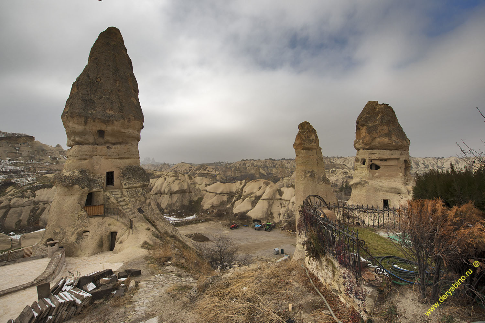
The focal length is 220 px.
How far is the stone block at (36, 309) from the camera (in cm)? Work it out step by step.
Edges: (31, 304), (38, 319)
Physical span ≈ 40.3 cm
Span in pixels = √((38 - 31)² + (319 - 304)²) = 17 px
Distance from the camera = focal length · physical span / span in pixels = 220 · 40.3 / 17 = 521.5 cm
